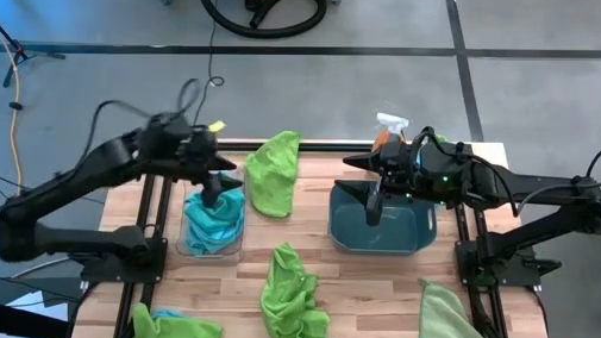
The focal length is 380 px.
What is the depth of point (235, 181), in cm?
80.8
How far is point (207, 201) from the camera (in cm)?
74.1
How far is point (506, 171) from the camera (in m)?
0.64
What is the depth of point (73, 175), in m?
0.67
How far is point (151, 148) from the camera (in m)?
0.69
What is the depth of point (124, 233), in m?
0.90
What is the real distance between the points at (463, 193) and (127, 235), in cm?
74.0
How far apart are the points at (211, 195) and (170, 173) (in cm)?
9.3
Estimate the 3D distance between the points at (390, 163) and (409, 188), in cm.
7.3
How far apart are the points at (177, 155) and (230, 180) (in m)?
0.12
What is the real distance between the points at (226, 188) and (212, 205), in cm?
6.9
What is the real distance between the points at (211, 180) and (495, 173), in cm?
51.2
